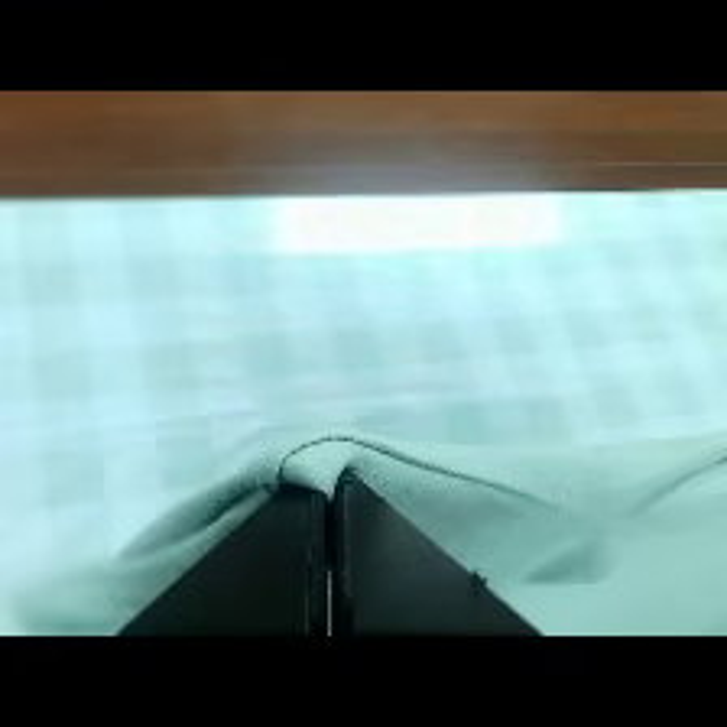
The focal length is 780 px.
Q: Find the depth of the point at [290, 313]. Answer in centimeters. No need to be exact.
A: 63 centimeters
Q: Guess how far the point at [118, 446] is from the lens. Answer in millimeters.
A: 541 millimeters
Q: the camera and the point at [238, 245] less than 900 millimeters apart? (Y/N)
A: Y
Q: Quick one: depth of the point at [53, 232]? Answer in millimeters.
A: 594 millimeters
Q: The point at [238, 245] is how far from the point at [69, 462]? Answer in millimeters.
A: 228 millimeters
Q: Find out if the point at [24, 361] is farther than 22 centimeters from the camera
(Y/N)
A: Y
